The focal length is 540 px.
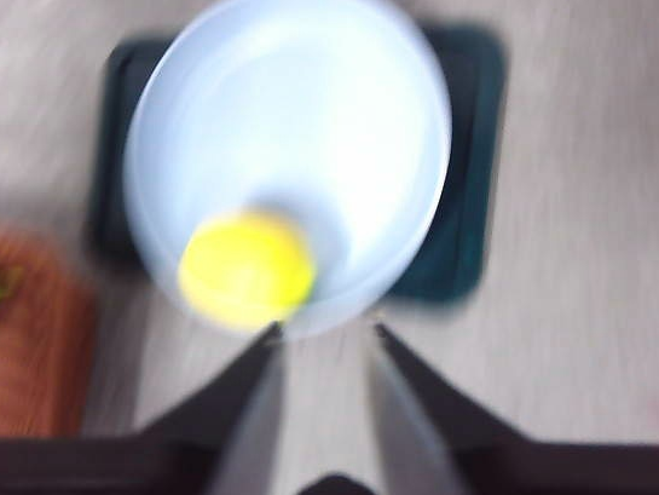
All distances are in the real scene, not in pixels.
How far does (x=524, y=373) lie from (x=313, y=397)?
117 mm

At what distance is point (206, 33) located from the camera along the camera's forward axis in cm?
31.7

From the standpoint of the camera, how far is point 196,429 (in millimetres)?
82

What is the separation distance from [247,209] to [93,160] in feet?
0.441

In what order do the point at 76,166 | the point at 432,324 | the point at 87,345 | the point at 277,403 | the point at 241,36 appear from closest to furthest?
1. the point at 277,403
2. the point at 432,324
3. the point at 241,36
4. the point at 87,345
5. the point at 76,166

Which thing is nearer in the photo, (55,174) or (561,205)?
(561,205)

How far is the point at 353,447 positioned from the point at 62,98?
1.045 ft

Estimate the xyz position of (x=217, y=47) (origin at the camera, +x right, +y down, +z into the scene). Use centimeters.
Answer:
(-6.7, -11.9, 32.1)

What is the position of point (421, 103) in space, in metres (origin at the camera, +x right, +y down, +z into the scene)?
(0.047, -0.074, 0.277)

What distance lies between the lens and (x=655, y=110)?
262mm

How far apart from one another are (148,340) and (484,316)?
21.6cm

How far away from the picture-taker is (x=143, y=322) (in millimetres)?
365

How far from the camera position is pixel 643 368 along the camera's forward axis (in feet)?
0.855

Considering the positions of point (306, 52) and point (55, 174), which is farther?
point (55, 174)

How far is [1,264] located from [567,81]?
37.6 cm

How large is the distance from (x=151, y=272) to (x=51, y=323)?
0.227 feet

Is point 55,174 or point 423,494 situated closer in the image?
point 423,494

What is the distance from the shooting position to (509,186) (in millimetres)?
285

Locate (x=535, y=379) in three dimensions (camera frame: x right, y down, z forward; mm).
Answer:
(103, 66, 278)

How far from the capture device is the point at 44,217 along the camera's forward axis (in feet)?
1.311

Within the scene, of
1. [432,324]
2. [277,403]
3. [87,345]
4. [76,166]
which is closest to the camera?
[277,403]

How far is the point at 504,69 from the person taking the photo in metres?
0.282

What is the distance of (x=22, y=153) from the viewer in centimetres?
41.1
